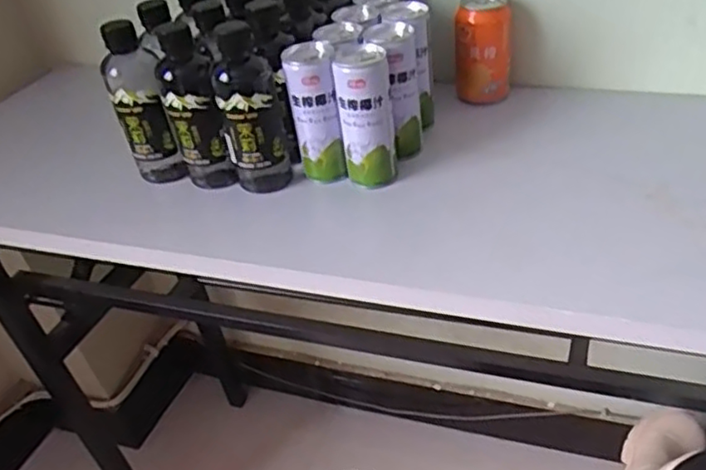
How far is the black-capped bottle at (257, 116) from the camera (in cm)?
66.1
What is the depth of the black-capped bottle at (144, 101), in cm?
69.7
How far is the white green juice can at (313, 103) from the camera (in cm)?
68.3
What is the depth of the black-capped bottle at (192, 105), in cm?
67.7
